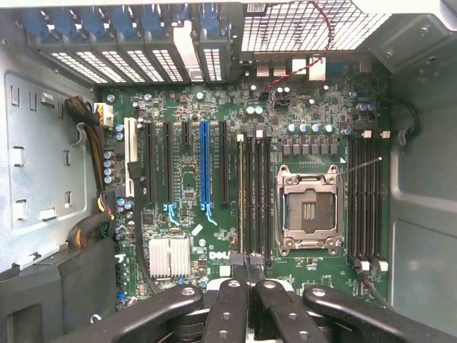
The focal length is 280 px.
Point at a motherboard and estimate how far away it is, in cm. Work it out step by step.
Location: (243, 161)
Edges: (115, 194), (388, 184)
Span in the image = √((388 - 115)² + (194 - 184)²) = 273 px
Physical span ≈ 31.3 cm
Depth = focal length × physical span / span in the image = 280 × 31.3 / 273 = 32.1 cm
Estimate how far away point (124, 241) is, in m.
0.326
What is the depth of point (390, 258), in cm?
32.0
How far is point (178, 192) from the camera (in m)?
0.323
